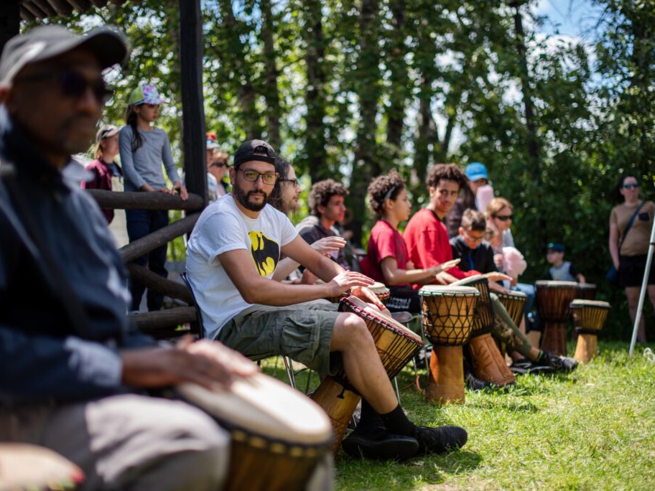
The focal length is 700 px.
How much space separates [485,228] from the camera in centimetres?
646

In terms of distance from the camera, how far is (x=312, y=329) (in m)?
3.46

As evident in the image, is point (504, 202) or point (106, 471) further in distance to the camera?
point (504, 202)

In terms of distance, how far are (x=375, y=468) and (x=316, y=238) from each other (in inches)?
95.8

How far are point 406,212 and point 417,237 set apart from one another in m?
0.23

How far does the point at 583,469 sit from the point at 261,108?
418 inches

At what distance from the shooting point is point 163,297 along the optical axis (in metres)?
6.92

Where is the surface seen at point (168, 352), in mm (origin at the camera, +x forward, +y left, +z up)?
(1821, 411, -276)

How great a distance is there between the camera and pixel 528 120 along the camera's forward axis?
10534mm

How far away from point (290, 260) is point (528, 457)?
1.79 meters

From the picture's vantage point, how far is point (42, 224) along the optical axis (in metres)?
1.82

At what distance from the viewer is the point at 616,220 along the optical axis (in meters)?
8.65

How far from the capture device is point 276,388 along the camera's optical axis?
1.99 metres

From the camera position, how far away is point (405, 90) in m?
10.1

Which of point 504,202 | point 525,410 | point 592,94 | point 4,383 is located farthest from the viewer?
point 592,94

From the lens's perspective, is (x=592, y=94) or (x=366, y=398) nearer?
(x=366, y=398)

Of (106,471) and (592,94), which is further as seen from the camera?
(592,94)

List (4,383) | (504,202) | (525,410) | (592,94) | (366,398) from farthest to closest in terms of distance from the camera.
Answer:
(592,94), (504,202), (525,410), (366,398), (4,383)

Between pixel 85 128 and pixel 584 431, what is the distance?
3.51 meters

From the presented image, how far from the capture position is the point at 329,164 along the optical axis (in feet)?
37.6

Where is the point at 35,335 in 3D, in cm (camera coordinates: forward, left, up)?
(179, 74, -23)

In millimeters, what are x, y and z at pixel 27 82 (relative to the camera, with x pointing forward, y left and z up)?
(1812, 770, 420)

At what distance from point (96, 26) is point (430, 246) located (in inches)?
366
